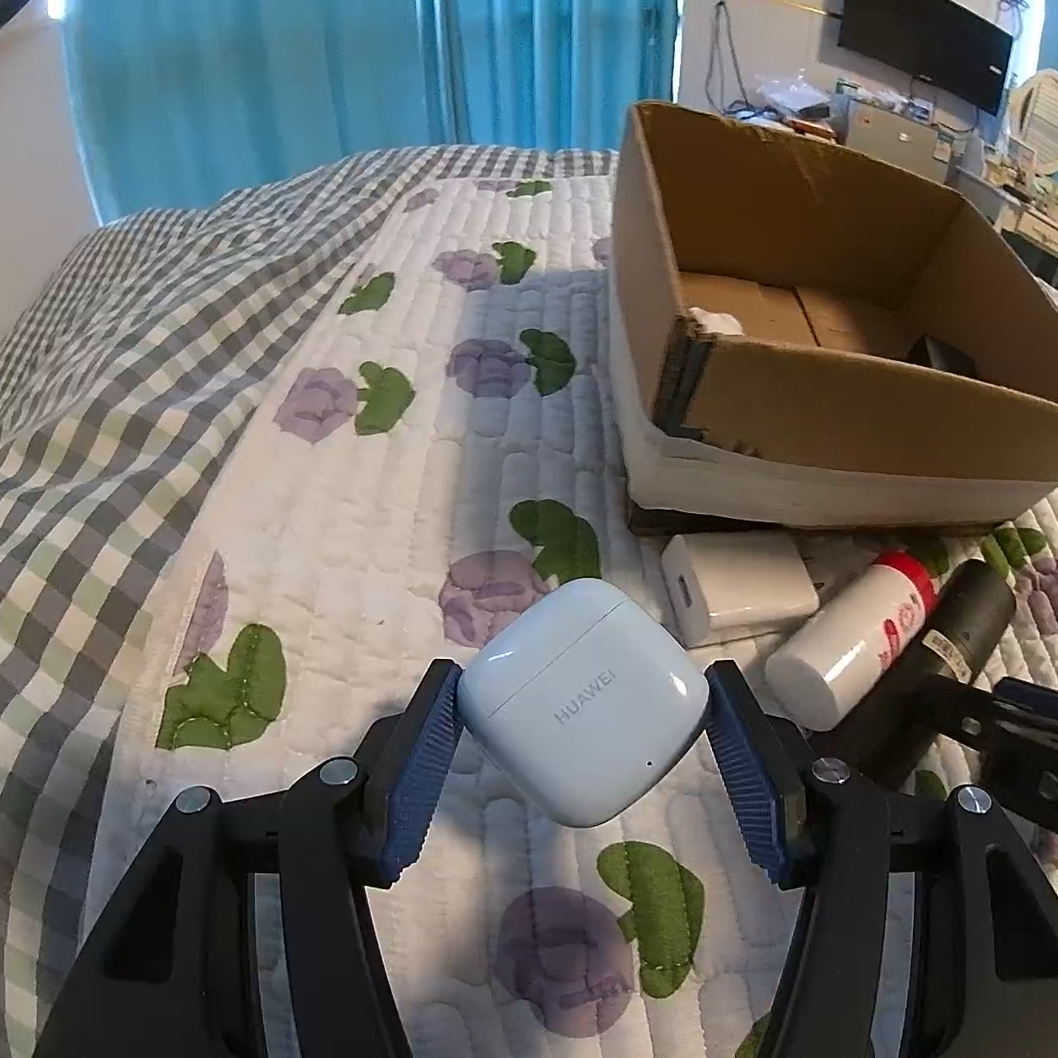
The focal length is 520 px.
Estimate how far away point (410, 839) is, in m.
0.071
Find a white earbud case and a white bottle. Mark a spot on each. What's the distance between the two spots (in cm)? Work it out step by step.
White earbud case: pixel (585, 701), depth ≈ 9.7 cm
White bottle: pixel (833, 660), depth ≈ 15.3 cm
Difference in the image plane ≈ 8.2 cm
Depth difference = 15.3 − 9.7 = 5.6 cm
Distance = √(difference in the image plane² + depth difference²) = √(8.2² + 5.6²) = 9.9 cm
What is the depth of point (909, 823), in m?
0.059
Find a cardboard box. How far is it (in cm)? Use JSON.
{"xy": [838, 256], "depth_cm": 25.7}
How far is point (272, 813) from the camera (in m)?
0.063
